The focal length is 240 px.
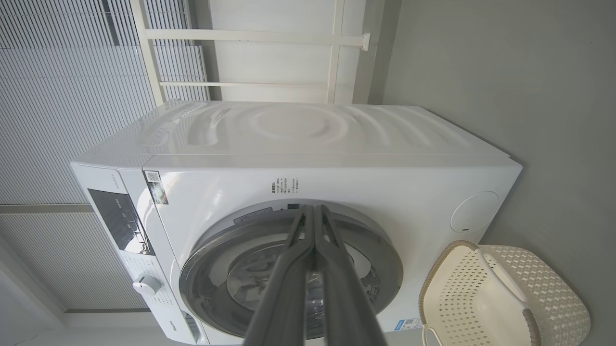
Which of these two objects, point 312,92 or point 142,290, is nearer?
point 142,290

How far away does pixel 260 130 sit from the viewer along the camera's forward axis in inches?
20.96

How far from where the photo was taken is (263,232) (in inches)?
16.06

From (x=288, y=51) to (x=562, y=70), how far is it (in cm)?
107.2

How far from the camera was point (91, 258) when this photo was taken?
5.905ft

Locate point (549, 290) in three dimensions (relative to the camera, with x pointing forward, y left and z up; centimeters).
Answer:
(36.5, -40.1, -16.3)

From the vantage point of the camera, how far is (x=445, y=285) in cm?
54.5

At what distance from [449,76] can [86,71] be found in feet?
5.451

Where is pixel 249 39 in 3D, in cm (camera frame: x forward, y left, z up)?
(111.1, 26.9, 72.9)

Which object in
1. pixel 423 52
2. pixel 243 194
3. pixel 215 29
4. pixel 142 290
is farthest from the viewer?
pixel 215 29

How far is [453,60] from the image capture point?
0.671 meters

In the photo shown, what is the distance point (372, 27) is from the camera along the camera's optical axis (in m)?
1.063

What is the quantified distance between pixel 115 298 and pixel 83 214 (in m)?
0.925

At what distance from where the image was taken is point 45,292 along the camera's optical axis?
1919 millimetres

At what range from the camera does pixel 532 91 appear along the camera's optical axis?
0.444 meters

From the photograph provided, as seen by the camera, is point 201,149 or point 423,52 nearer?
point 201,149

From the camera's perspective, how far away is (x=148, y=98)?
1.267 metres

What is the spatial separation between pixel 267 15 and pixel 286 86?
1.061 ft

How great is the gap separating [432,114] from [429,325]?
1.977 ft

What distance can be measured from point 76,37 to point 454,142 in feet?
5.568

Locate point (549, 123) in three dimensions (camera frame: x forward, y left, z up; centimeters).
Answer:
(41.3, -45.3, 12.7)

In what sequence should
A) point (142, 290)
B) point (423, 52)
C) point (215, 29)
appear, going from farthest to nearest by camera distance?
point (215, 29) → point (423, 52) → point (142, 290)

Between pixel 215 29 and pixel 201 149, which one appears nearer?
pixel 201 149
